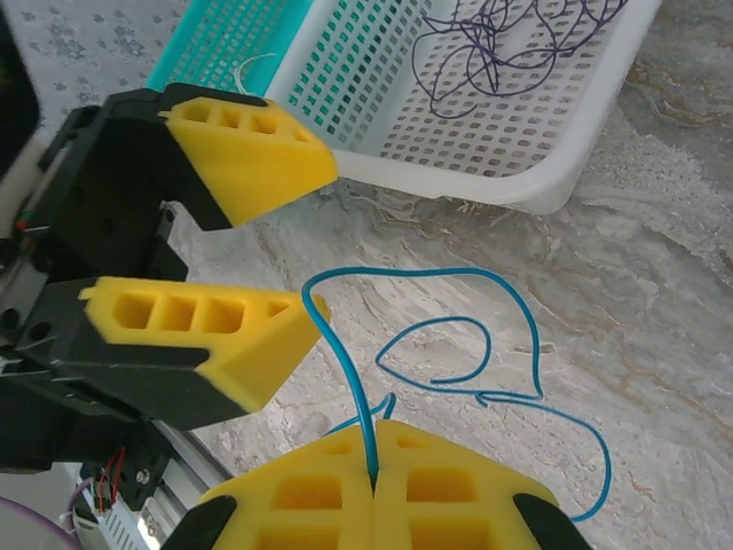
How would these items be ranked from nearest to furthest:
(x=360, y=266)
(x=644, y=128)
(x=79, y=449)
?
(x=644, y=128) < (x=360, y=266) < (x=79, y=449)

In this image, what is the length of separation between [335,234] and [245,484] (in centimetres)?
35.5

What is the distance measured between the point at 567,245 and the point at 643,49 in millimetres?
149

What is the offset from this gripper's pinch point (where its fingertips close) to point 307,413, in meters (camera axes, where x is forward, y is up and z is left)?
(0.270, -0.077, 0.050)

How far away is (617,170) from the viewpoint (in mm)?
288

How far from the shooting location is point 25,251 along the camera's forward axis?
0.440 feet

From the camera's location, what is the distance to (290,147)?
0.548 feet

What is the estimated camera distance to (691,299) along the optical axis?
0.793 ft

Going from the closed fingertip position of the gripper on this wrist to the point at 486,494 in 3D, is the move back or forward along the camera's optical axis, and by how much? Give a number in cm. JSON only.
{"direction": "back", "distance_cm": 3.0}

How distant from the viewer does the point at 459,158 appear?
1.165 ft

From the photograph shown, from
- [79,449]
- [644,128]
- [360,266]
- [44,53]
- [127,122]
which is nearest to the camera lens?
[127,122]

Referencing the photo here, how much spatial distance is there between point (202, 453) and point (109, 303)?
353 millimetres

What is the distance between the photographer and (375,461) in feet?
0.240

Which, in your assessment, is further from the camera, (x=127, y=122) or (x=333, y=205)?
(x=333, y=205)

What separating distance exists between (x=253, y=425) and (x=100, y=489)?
8.33 inches

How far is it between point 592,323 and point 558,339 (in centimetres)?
2.2

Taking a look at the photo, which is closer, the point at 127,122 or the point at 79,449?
the point at 127,122

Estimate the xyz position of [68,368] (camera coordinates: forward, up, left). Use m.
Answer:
(0.109, -0.023, 0.074)

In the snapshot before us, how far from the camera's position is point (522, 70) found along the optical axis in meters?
0.348

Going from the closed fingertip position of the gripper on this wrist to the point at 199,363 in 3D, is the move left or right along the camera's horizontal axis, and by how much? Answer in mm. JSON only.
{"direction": "left", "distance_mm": 43}

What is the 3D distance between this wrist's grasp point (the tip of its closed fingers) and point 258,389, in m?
0.047

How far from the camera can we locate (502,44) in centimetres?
36.9

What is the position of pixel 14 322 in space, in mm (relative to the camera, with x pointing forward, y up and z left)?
(126, -13, 101)

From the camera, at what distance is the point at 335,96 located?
1.262 ft

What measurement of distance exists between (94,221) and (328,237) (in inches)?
10.89

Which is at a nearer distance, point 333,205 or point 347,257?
point 347,257

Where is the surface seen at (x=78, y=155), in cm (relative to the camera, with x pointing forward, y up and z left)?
(15.0, 4.1, 9.8)
